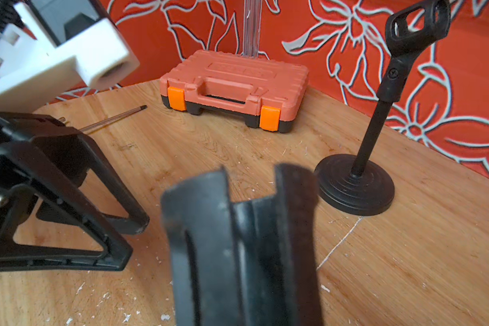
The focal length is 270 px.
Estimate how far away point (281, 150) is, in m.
0.46
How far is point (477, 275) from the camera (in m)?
0.31
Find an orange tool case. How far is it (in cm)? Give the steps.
Pixel: (255, 89)
Edges: (161, 77), (301, 100)
Span in the image = √((301 − 161)² + (100 − 77)²) = 142 px
Actual span ≈ 27.1 cm
Distance = focal length × actual span / span in the image = 270 × 27.1 / 142 = 51.5 cm
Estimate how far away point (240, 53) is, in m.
0.82
